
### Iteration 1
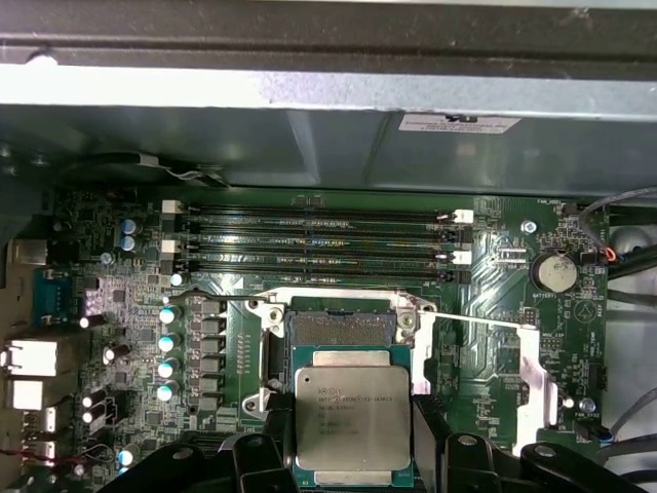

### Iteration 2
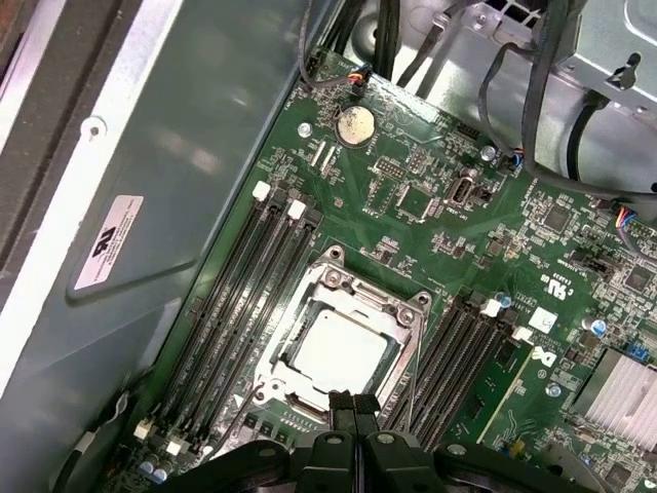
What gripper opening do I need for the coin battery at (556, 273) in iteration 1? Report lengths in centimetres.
It's about 2.4 cm across.
